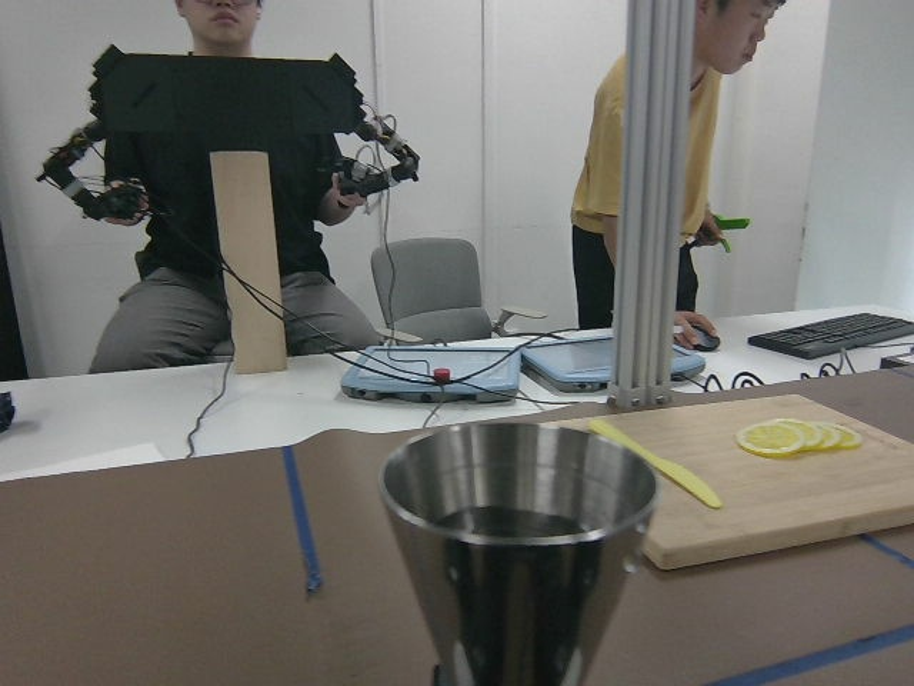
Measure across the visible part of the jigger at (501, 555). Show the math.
Actual size: about 4.0 cm
Edge pixels: (403, 555), (639, 555)
Size in pixels = 639 - 403 = 236 px
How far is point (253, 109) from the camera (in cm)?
112.4
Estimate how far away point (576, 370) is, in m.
1.147
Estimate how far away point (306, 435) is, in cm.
95.3
